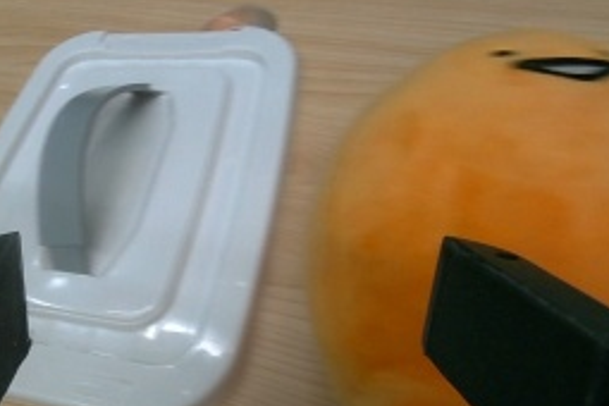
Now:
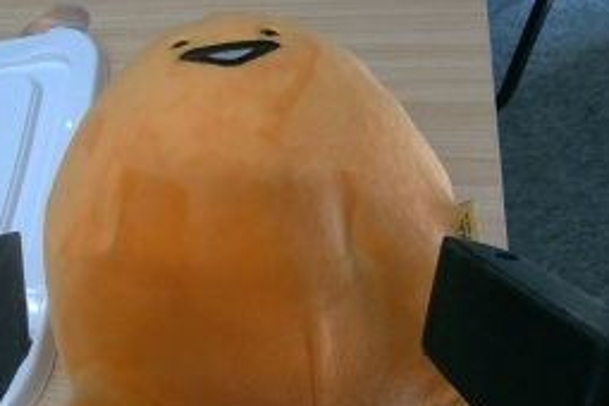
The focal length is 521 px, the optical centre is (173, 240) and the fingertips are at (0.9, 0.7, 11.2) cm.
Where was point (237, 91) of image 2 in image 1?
[606, 107]
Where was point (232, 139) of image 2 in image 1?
out of view
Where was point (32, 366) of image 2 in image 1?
[224, 360]
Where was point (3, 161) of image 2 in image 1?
[194, 149]
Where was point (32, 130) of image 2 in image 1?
[223, 123]
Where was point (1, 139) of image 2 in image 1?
[191, 128]
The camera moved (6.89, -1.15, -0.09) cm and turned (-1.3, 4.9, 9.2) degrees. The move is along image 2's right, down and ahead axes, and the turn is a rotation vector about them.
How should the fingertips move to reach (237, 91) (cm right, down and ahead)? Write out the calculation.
In image 1: (606, 107)
Lens distortion: small
Corrected for the turn = (606, 107) rotated by (1.3, -4.9, -9.2) degrees = (513, 42)
Shift in x = 513 - 237 = 276 px
Pixels from centre = 513 - 173 = 340 px
Depth = (focal length × move right - pixels from centre × move ahead) / shift = (521 × 6.89 - 340 × (-0.09)) / 276 = (3589.69 - (-30.6)) / 276 = 3620.29 / 276 = 13.1 cm
Right of the camera = (x - centre x) × depth / focal length = (237 - 173) × 13.1 / 521 = 1.6 cm
Down from the camera = (y - centre y) × depth / focal length = (91 - 240) × 13.1 / 521 = -3.7 cm
From the fingertips = (right, down, depth) - fingertips = (1.6, -3.7, 13.1) - (0.9, 0.7, 11.2) = (0.7, -4.4, 1.9) cm
Is that point where the fingertips would close? no
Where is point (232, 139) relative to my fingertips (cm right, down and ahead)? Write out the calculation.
In image 1: out of view, so can't triangulate
Depth ≈ 10.6 cm
Right of the camera = (x - centre x) × depth / focal length = (232 - 173) × 10.6 / 521 = 1.2 cm
Down from the camera = (y - centre y) × depth / focal length = (139 - 240) × 10.6 / 521 = -2.1 cm
From the fingertips = (right, down, depth) - fingertips = (1.2, -2.1, 10.6) - (0.9, 0.7, 11.2) = (0.3, -2.8, -0.6) cm
Is that point where the fingertips would close? no
